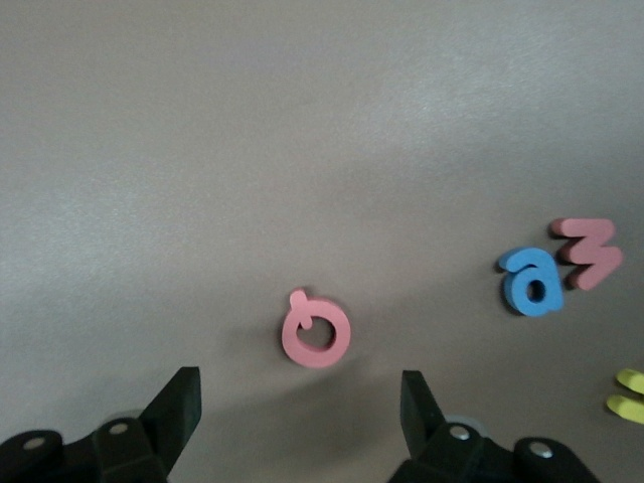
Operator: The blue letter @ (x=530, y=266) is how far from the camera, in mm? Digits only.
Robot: 185
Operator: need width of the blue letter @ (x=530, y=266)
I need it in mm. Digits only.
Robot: 25
